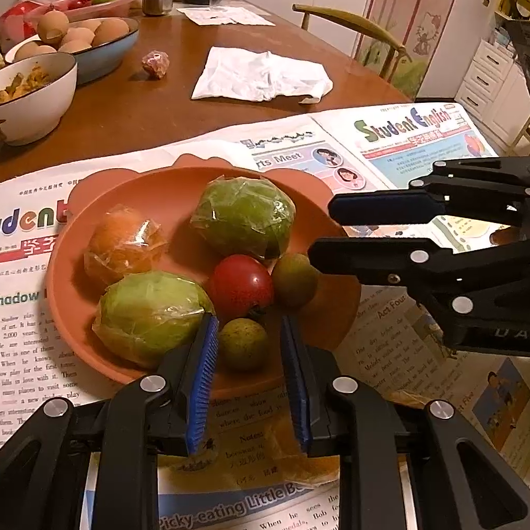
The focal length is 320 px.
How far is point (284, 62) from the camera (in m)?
0.396
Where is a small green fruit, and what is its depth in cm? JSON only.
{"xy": [295, 278], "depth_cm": 15.4}
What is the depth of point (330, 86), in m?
0.349
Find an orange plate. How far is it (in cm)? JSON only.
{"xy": [167, 195], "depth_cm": 19.0}
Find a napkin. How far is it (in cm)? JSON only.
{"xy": [234, 72], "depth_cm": 35.0}
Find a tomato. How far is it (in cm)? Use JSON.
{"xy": [240, 287], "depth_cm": 14.6}
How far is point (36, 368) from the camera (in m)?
0.129
